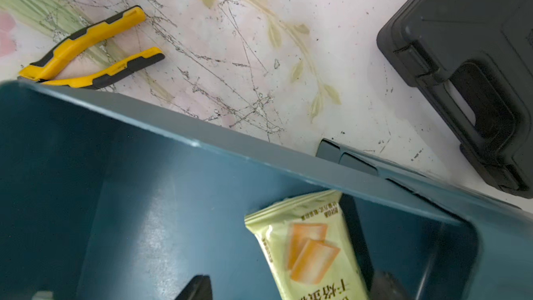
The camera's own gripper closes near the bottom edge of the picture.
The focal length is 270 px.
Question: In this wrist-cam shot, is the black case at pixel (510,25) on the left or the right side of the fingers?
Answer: right

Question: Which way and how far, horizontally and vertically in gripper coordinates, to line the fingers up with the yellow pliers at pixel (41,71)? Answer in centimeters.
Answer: left 23.3 and up 2.7

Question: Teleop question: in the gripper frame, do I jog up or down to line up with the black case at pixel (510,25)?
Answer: up

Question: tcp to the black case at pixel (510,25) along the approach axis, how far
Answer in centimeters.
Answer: 20.9

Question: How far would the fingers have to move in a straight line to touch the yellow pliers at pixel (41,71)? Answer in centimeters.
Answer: 29.8

